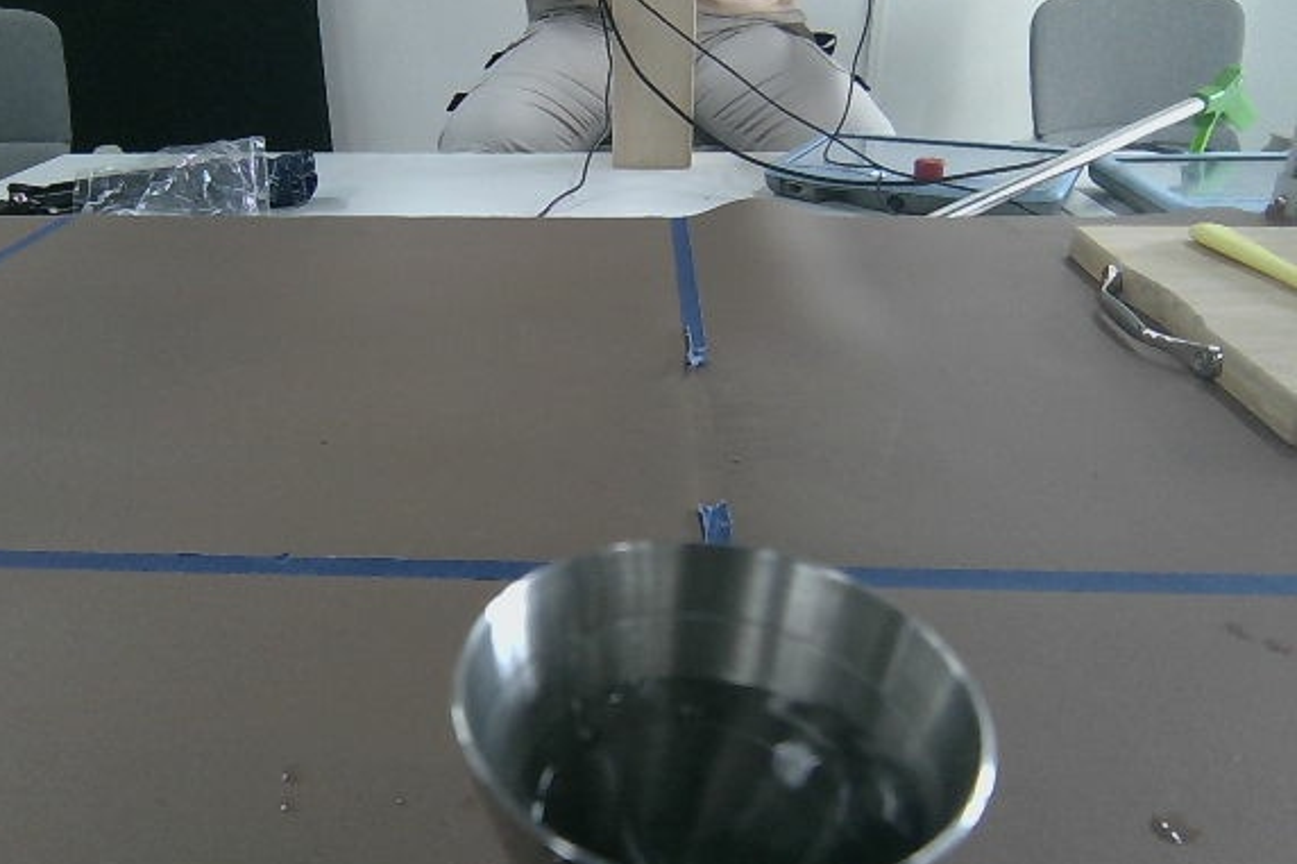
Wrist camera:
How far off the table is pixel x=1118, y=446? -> 0.0 cm
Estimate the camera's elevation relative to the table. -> 18.5 cm
